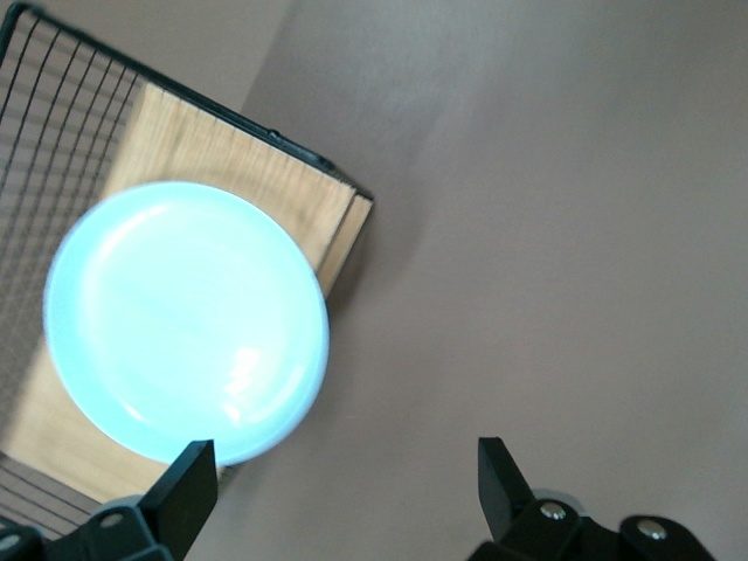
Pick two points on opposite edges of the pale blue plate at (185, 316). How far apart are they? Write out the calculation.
Physical size ≈ 18.7 cm
Opposite edges: (44, 323), (326, 323)
Apparent size = 326 − 44 = 282 px
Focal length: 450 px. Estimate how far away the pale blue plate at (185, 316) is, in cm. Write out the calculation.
Depth = focal length × physical size ÷ apparent size = 450 × 18.7 ÷ 282 = 29.8 cm
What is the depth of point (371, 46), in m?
0.42
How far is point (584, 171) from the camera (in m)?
0.42
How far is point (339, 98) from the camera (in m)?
0.43
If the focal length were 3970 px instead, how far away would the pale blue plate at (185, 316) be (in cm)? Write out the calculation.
Depth = focal length × physical size ÷ apparent size = 3970 × 18.7 ÷ 282 = 263.3 cm
